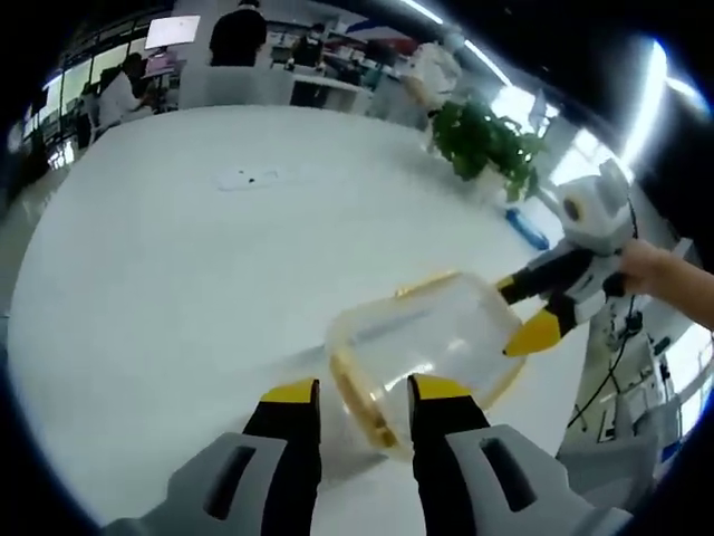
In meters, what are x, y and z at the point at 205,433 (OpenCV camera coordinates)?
(-0.115, 0.121, 0.112)

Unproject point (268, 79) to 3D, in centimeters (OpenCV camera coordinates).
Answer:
(-36.1, -71.4, 63.1)

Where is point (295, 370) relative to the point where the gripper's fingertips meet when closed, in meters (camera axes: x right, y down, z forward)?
(-0.053, 0.032, 0.050)

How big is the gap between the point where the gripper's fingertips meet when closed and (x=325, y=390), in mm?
73

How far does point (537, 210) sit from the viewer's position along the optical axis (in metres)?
0.99

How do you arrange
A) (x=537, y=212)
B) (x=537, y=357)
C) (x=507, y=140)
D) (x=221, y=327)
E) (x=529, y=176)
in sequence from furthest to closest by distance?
(x=537, y=212) > (x=529, y=176) > (x=507, y=140) > (x=537, y=357) > (x=221, y=327)

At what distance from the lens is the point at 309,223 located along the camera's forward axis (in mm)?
297

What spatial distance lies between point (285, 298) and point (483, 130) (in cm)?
56.3

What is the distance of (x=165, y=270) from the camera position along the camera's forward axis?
7.09 inches

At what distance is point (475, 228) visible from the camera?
0.47 metres

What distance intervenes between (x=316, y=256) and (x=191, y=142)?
423 millimetres

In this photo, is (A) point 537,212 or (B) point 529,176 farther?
(A) point 537,212

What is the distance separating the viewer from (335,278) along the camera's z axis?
0.824ft

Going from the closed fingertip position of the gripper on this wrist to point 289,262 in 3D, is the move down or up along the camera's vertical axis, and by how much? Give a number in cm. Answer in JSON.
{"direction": "up", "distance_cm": 5.6}

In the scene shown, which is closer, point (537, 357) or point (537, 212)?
point (537, 357)

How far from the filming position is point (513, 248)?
48.9 cm

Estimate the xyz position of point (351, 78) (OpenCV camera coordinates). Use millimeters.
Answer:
(-211, -3470, 3317)

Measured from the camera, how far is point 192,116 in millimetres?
469

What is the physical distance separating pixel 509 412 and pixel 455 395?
213 millimetres

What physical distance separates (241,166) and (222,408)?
36.3 cm

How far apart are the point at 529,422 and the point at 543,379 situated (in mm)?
86

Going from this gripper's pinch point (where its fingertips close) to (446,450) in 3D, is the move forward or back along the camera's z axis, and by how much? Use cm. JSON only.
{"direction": "back", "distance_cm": 7.5}

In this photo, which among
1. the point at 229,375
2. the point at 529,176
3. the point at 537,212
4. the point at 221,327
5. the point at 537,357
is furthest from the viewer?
the point at 537,212

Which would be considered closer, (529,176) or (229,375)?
(229,375)

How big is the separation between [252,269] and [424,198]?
37.7 centimetres

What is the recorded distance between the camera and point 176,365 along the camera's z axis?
0.13 metres

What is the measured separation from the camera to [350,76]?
3.29 m
